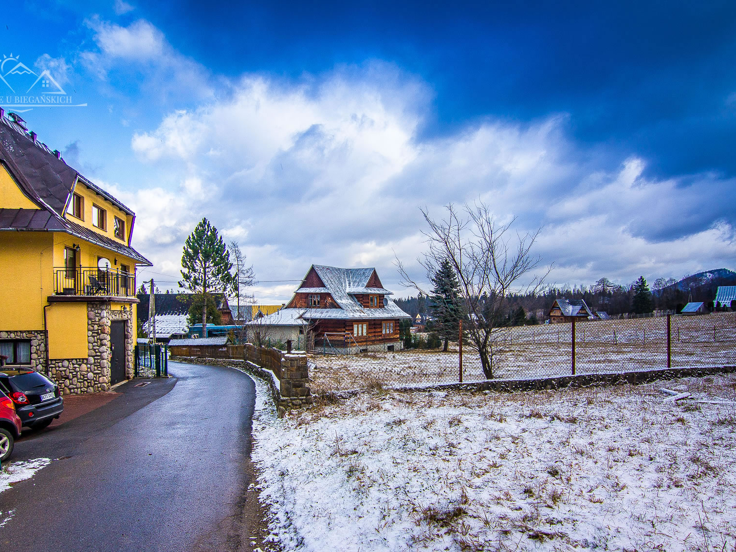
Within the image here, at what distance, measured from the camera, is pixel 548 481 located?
537cm

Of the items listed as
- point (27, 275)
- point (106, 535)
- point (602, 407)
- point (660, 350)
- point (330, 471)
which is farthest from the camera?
point (660, 350)

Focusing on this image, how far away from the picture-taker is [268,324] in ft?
141

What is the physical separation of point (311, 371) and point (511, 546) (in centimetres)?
1829

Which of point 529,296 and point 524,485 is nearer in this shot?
point 524,485

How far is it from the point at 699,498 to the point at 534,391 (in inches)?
259

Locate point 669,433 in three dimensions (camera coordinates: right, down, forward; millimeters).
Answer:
(4735, 2482, 6898)

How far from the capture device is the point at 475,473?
576 cm

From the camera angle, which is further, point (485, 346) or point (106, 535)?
point (485, 346)

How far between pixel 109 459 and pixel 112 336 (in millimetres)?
12556

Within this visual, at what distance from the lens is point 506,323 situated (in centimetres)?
1627

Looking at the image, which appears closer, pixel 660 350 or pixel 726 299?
pixel 660 350

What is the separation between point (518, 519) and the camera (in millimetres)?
4479

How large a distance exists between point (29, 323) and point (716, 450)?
1968cm

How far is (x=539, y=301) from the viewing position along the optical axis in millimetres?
17100

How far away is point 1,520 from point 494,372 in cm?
1298

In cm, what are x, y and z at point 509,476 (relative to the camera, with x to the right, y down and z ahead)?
(180, 254, 559)

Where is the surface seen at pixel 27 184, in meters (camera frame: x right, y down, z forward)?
(-12.31, -3.29, 16.32)

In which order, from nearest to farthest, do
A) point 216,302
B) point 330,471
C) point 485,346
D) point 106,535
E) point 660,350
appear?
point 106,535, point 330,471, point 485,346, point 660,350, point 216,302

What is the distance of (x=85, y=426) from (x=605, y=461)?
11.7m

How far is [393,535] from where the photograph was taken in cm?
451

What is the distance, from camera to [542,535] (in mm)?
4137

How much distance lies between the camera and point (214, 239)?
49255 mm
